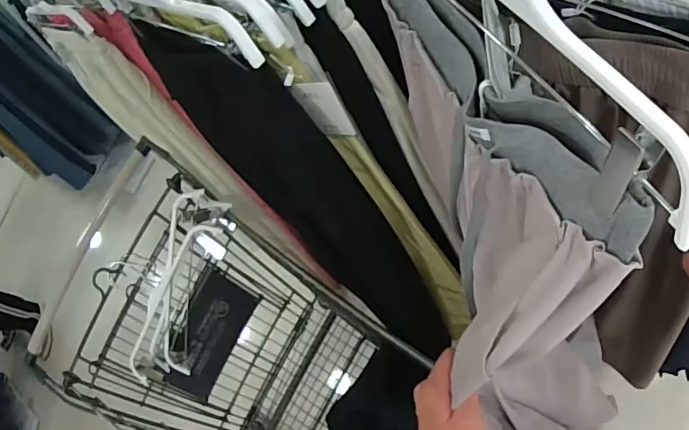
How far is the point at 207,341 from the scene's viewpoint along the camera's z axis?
3.546ft

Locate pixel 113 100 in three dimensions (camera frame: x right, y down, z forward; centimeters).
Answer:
(-43.0, -20.5, 91.0)

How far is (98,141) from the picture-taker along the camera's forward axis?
2.125 metres

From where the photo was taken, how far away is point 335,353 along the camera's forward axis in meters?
1.184

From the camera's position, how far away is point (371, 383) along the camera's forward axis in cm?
103.0

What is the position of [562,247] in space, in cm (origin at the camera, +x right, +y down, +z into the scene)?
(14.0, 2.0, 33.0)

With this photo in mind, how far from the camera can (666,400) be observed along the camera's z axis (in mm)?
954

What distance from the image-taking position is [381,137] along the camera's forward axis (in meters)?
0.647

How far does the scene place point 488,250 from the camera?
1.591 feet

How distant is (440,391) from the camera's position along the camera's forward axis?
0.456 m

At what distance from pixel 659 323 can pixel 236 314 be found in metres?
0.816

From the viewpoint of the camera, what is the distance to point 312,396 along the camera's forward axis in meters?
1.167

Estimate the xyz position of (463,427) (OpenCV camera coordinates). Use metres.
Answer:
(0.095, 0.181, 0.433)

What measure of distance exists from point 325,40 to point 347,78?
5.6 cm

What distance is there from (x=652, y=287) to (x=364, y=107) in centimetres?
41.8
